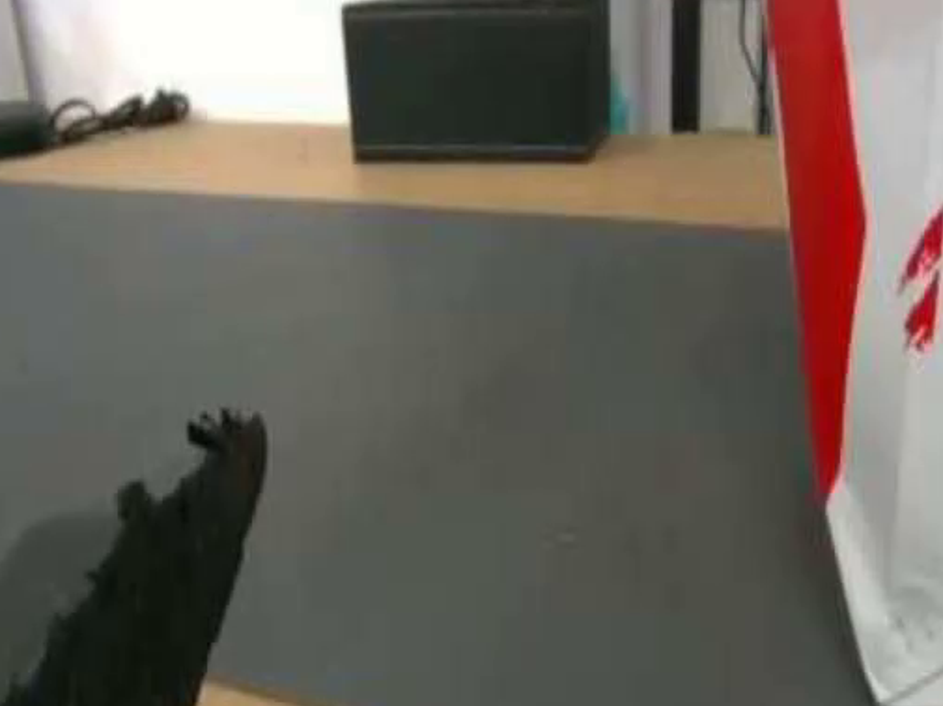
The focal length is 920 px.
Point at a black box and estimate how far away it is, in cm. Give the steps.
Position in the image: (475, 71)
Opposite edges: (347, 79), (607, 74)
Apparent size = √((607 - 347)² + (79 - 74)²) = 260 px
Physical size ≈ 21.1 cm
Depth = focal length × physical size / apparent size = 920 × 21.1 / 260 = 74.7 cm
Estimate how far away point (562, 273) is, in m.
0.54
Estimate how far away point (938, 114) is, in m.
0.20
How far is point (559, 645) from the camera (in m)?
0.28
